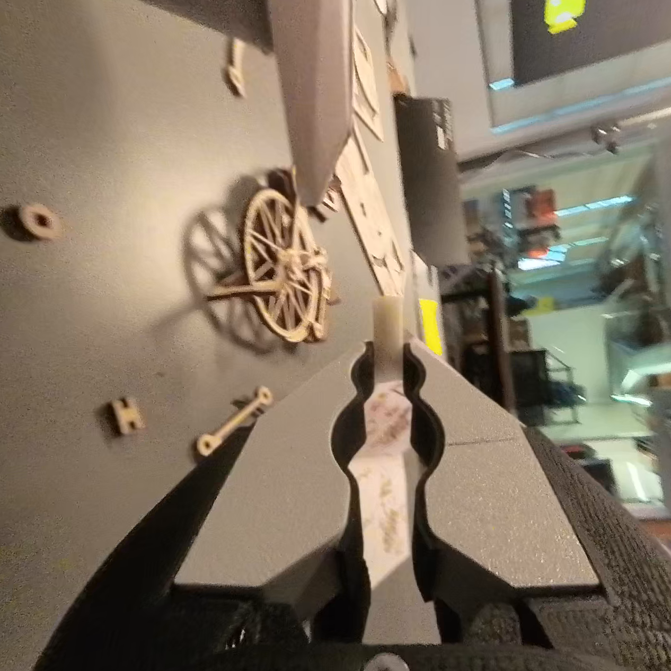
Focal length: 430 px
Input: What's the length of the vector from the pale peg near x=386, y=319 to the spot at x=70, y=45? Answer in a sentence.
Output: The distance is about 12 cm.
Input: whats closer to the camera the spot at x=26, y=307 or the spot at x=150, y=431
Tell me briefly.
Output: Looks like the spot at x=26, y=307.
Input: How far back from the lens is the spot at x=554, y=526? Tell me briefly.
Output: Maybe 7 cm.
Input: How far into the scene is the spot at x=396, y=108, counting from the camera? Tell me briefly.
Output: Roughly 66 cm from the viewpoint.
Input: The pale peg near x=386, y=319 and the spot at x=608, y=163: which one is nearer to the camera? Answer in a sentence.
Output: The closer one is the pale peg near x=386, y=319.
